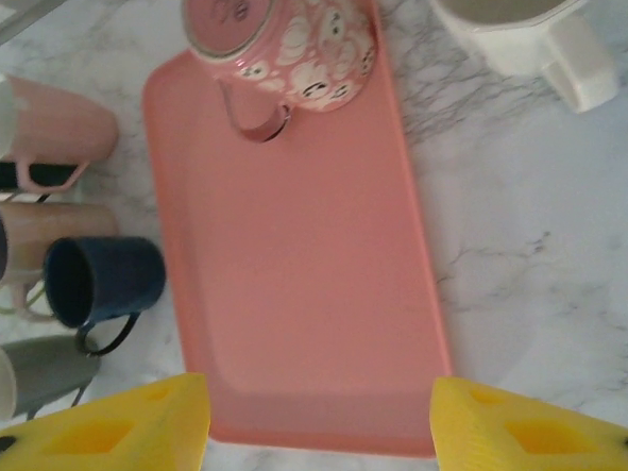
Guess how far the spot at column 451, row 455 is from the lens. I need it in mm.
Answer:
about 80 mm
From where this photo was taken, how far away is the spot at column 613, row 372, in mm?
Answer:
about 249 mm
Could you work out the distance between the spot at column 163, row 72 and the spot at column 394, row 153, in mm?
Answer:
about 271 mm
